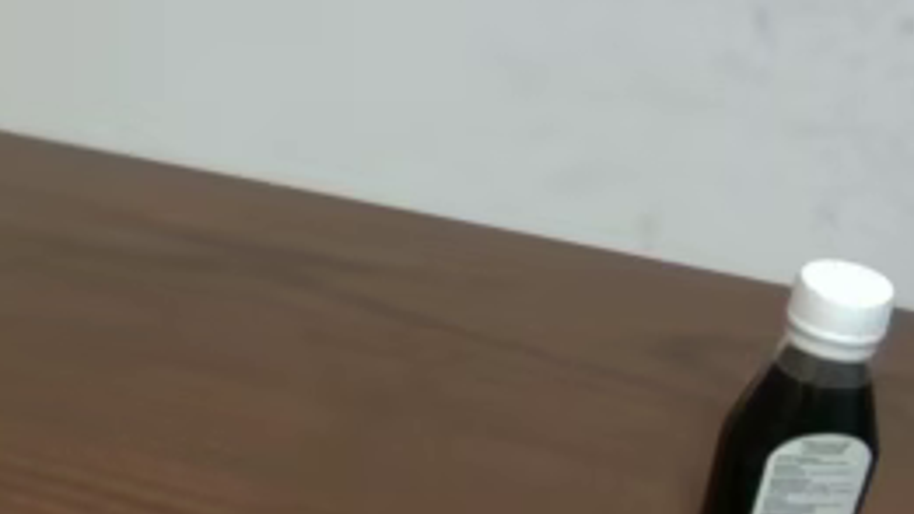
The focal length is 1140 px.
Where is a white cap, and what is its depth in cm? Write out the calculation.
Pixel: (842, 291)
Edges: (794, 299), (889, 323)
Size in pixels = sqrt((889 - 794)**2 + (323 - 299)**2) = 98 px
Physical size ~ 2.8 cm
Distance = focal length * physical size / size in pixels = 1140 * 2.8 / 98 = 32.6 cm
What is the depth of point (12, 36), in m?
0.654
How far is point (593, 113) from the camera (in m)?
0.589
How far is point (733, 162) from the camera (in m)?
0.582
